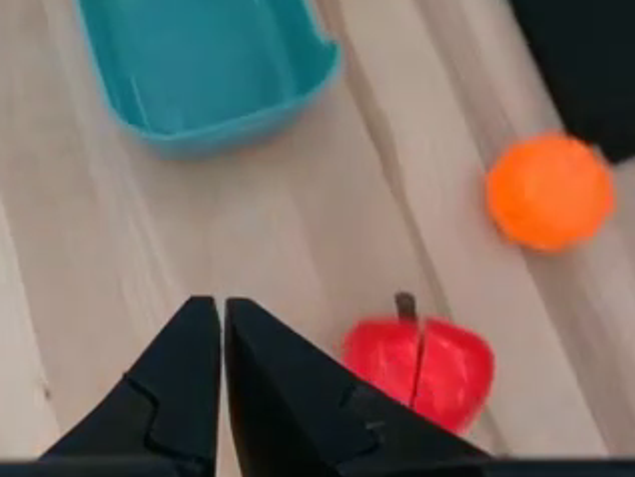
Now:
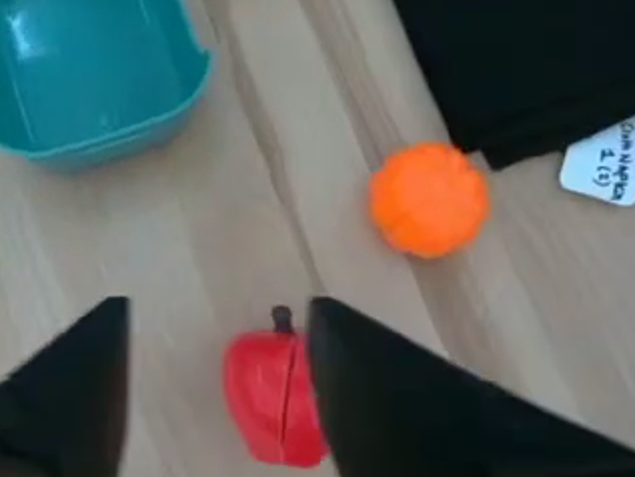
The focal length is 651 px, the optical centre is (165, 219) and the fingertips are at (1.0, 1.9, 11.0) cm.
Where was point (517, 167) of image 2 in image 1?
out of view
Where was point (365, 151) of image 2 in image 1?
[478, 143]
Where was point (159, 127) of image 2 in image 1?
[282, 115]
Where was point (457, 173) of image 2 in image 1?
[579, 166]
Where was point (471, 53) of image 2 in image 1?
[589, 47]
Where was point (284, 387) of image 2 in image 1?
[413, 370]
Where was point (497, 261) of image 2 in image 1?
[617, 257]
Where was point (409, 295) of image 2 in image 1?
[524, 288]
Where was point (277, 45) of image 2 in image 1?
[389, 37]
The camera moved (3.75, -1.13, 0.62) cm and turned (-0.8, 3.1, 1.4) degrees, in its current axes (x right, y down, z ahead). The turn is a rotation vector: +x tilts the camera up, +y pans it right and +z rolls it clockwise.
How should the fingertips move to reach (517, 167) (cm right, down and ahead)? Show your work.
Same point in image 1: out of view, so can't triangulate
Depth by eye ≈ 31.3 cm
Right of the camera ≈ 17.1 cm
Down from the camera ≈ -2.5 cm
Offset = (right, down, depth) - fingertips = (17.1, -2.5, 31.3) - (1.0, 1.9, 11.0) = (16.1, -4.4, 20.3) cm
Between the fingers? no
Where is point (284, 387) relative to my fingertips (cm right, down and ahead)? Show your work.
Same point in image 1: (413, 370)
Lens distortion: small
With the camera's turn undone = (413, 370) rotated by (0.8, -3.1, -1.4) degrees = (376, 352)
Parallax in x = 376 - 284 = 92 px
Pixels from centre = 376 - 165 = 211 px
Depth = (focal length * move right - pixels from centre * move ahead) / parallax = (651 * 3.75 - 211 * 0.62) / 92 = (2441.25 - 130.82) / 92 = 2310.43 / 92 = 25.1 cm
Right of the camera = (x - centre x) * depth / focal length = (284 - 165) * 25.1 / 651 = 4.6 cm
Down from the camera = (y - centre y) * depth / focal length = (387 - 219) * 25.1 / 651 = 6.5 cm
Offset = (right, down, depth) - fingertips = (4.6, 6.5, 25.1) - (1.0, 1.9, 11.0) = (3.6, 4.6, 14.1) cm
Between the fingers? no
